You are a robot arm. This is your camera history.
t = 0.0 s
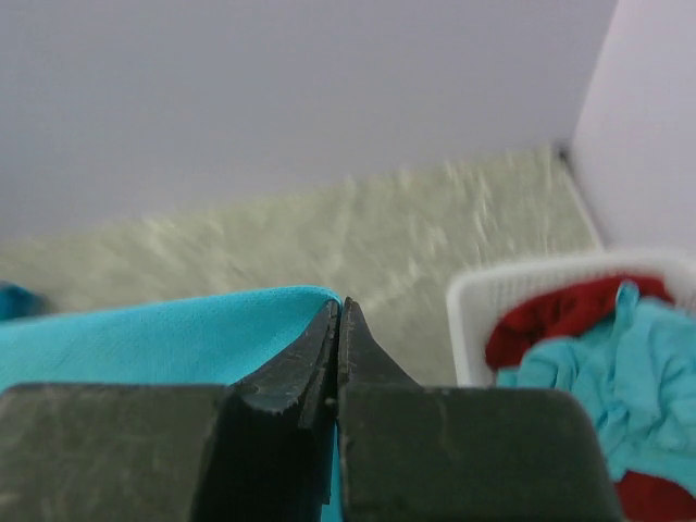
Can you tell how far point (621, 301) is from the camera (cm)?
Point (621, 301) appears at a camera distance of 43.1 centimetres.
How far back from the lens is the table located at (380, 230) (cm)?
Along the camera's viewing axis, the table located at (380, 230) is 66.6 centimetres out.
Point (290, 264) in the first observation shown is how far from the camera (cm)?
The camera is separated from point (290, 264) in the first observation shown by 65.8 centimetres.
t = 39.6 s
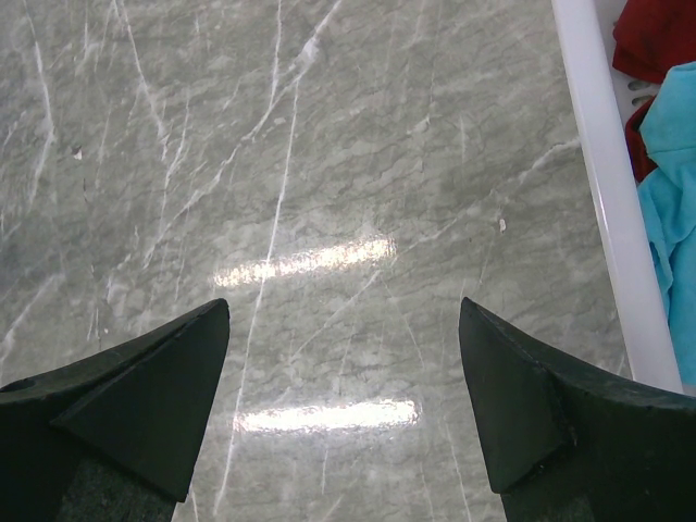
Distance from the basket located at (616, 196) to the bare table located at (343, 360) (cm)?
Straight-line distance, the bare table located at (343, 360) to the basket located at (616, 196): 19.6 centimetres.
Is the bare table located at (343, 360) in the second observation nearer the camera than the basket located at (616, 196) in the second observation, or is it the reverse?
Between the bare table located at (343, 360) in the second observation and the basket located at (616, 196) in the second observation, the one more in the foreground is the basket.
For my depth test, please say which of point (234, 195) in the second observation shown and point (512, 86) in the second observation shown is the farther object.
For point (234, 195) in the second observation shown versus point (512, 86) in the second observation shown, the deeper object is point (234, 195) in the second observation shown.
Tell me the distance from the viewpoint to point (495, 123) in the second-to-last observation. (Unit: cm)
From where the picture was taken, point (495, 123) in the second-to-last observation is about 64.7 centimetres away.
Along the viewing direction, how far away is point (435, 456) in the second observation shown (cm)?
Point (435, 456) in the second observation shown is at a depth of 27.1 centimetres.
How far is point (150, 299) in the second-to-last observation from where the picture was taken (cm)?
Point (150, 299) in the second-to-last observation sits 66.6 centimetres from the camera.
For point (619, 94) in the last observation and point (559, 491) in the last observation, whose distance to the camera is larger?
When point (619, 94) in the last observation and point (559, 491) in the last observation are compared by camera distance, the farther is point (619, 94) in the last observation.
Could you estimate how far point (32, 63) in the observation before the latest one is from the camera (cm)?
The distance between the camera and point (32, 63) in the observation before the latest one comes out to 51.6 centimetres.
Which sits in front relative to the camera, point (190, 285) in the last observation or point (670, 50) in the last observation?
The nearer to the camera, of point (190, 285) in the last observation and point (670, 50) in the last observation, is point (670, 50) in the last observation.
